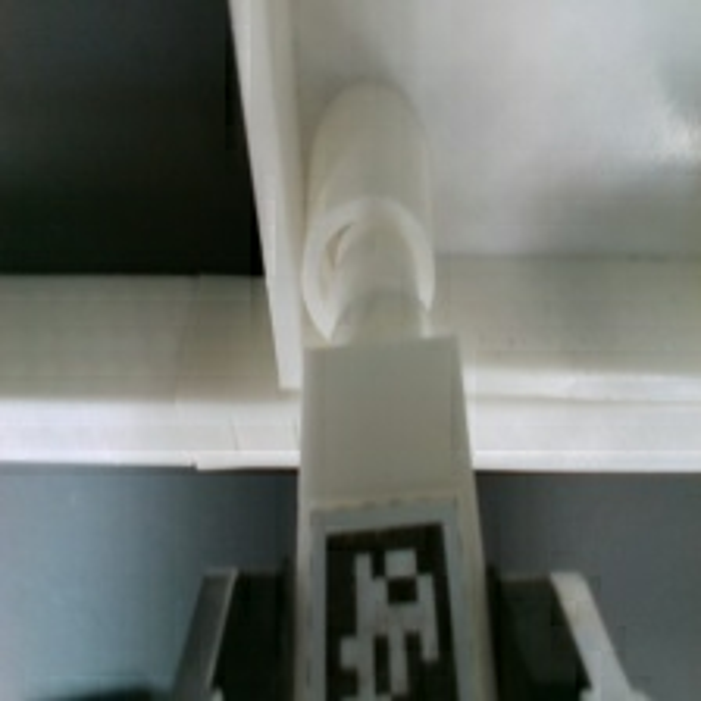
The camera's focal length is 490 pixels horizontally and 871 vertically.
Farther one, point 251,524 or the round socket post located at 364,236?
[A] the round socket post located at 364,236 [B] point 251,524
B
